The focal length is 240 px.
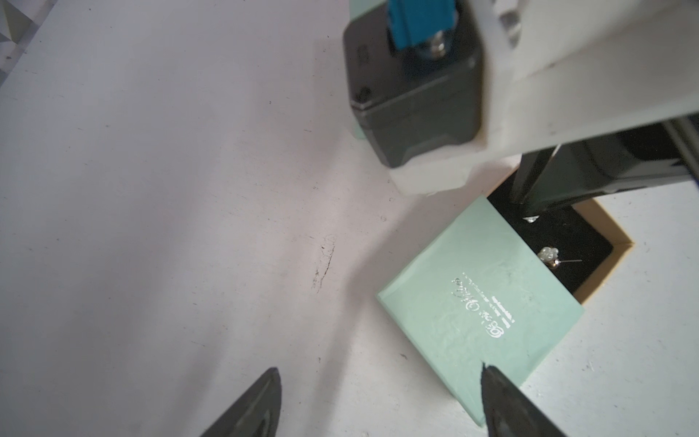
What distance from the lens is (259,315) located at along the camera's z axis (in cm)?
17.3

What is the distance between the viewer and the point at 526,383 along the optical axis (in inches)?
6.67

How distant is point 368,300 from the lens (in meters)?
0.18

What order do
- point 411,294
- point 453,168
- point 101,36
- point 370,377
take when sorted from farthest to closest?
point 101,36
point 370,377
point 411,294
point 453,168

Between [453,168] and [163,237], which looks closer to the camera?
[453,168]

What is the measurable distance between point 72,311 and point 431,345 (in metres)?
0.25

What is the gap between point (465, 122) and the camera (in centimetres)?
6.6

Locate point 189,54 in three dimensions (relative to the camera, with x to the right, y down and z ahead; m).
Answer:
(-0.149, -0.140, 0.214)

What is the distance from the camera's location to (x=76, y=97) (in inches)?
8.04

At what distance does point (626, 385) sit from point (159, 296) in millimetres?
338

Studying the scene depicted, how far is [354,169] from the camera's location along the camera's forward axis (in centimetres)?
19.5

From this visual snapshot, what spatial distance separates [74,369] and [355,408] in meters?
0.19

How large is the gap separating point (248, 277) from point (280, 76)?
160 mm

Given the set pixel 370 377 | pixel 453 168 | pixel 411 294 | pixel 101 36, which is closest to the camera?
pixel 453 168

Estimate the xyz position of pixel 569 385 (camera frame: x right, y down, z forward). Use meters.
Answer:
(0.147, 0.106, 0.170)

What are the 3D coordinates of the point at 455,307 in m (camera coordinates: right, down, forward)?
(0.057, 0.047, 0.146)

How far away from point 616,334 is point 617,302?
2.2 centimetres

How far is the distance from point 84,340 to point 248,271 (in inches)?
4.65

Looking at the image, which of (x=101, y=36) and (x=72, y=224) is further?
(x=101, y=36)

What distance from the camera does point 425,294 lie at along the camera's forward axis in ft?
0.48

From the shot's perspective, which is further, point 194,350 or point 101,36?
point 101,36

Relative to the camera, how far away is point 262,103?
0.21 m

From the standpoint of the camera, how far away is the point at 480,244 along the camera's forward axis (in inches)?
6.05
